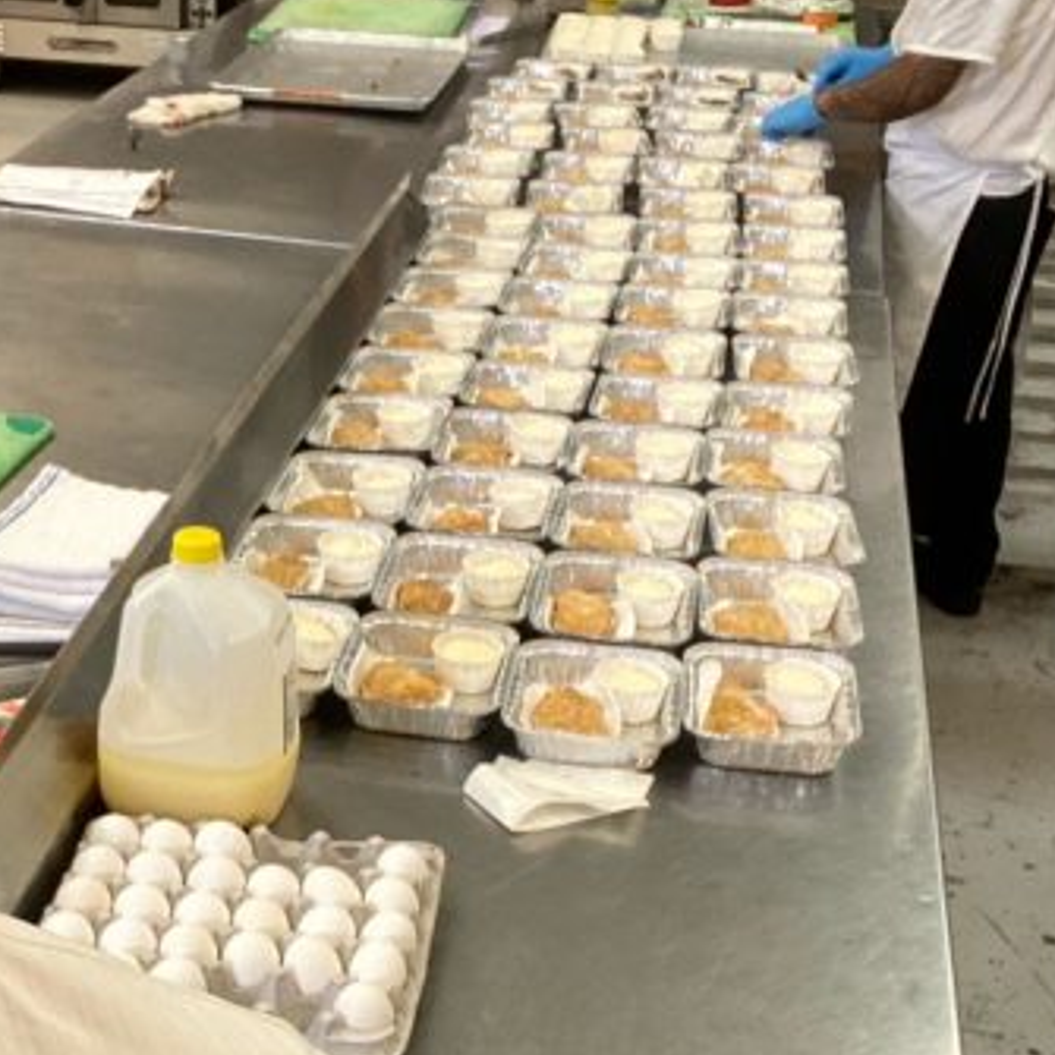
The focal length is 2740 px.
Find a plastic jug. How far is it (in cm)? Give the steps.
Location: (199, 694)
Edge pixels: (193, 820), (209, 527)
Size in pixels = sqrt((209 - 193)^2 + (820 - 527)^2) = 293 px
True size: about 26.0 cm
Depth = focal length * true size / size in pixels = 2740 * 26.0 / 293 = 243.1 cm
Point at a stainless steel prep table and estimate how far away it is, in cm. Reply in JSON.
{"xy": [609, 924], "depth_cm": 239.0}
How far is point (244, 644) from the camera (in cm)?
240.5
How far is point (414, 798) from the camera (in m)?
2.530
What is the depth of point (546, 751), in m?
2.563
